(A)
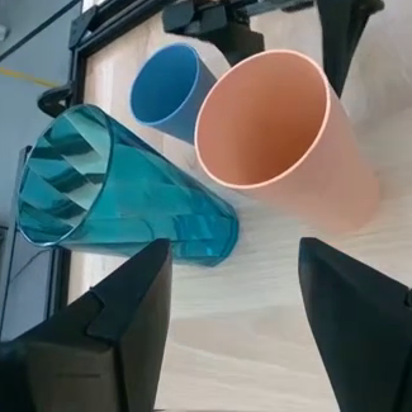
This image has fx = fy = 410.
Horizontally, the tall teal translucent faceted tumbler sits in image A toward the left.
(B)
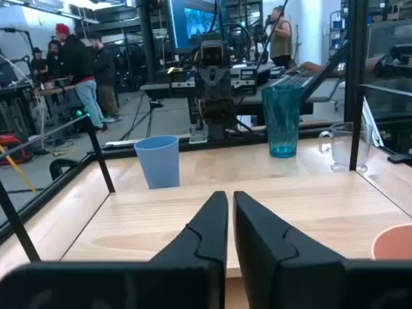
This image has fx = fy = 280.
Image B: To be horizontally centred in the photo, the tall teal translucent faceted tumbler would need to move left.
